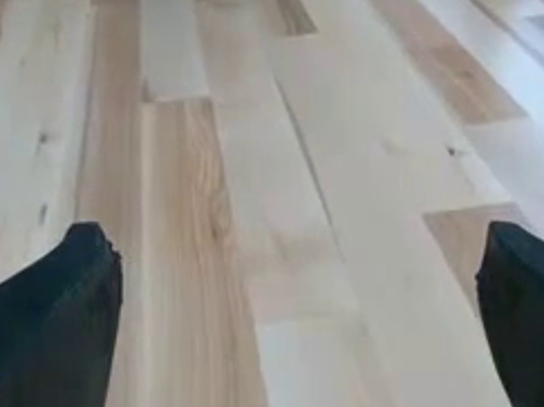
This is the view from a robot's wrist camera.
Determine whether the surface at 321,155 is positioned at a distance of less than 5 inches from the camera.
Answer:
no
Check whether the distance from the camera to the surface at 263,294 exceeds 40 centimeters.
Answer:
no
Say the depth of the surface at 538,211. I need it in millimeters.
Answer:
290 millimeters
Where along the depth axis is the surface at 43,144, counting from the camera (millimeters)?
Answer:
339 millimeters
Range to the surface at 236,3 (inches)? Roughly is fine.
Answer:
18 inches
